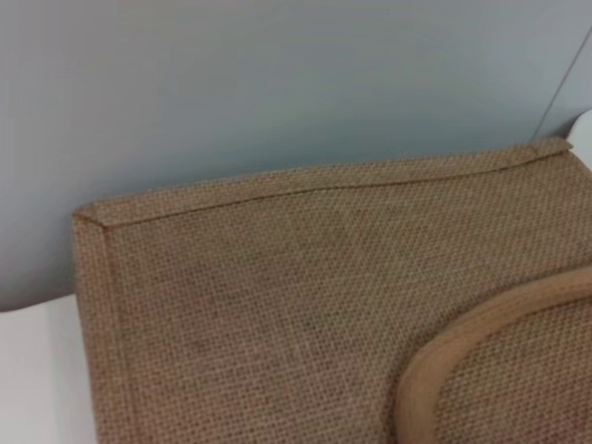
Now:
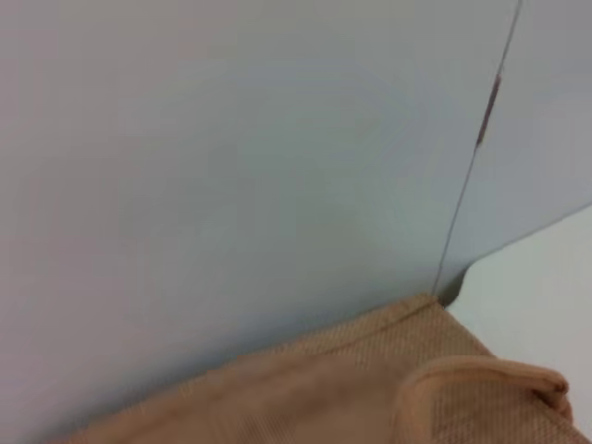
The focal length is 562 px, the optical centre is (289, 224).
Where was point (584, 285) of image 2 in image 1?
out of view
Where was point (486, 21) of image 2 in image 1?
out of view
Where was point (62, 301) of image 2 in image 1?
[90, 36]
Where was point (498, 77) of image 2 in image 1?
out of view
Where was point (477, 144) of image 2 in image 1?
out of view
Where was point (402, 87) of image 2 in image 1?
out of view
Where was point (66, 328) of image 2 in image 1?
[94, 78]
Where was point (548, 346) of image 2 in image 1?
out of view
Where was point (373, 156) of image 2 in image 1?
out of view
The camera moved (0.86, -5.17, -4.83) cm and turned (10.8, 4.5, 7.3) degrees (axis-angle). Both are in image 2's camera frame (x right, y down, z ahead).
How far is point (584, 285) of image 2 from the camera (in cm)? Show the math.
Match in image 1: out of view, so can't triangulate
Depth ≈ 41.5 cm
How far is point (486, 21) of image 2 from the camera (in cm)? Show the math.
Match in image 1: out of view, so can't triangulate
Depth ≈ 28.9 cm
